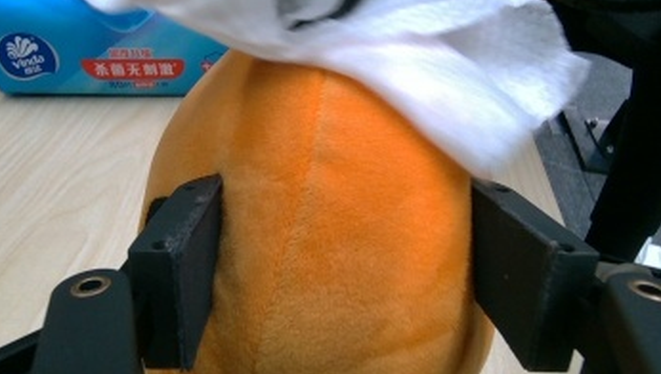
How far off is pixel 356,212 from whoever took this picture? It's roughly 7.5 cm from the lens.
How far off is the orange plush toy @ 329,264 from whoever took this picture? It's roughly 7.1 cm from the lens.
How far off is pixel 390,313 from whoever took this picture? It's roughly 7.1 cm from the lens.
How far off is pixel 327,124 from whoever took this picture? It's roughly 8.0 cm from the lens.
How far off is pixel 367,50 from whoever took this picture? It's roughly 8.4 cm from the lens.
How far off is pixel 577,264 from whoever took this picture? It's roughly 6.6 cm from the lens.
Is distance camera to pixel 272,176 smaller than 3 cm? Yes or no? No
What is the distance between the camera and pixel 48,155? Somewhere near 22.3 cm.
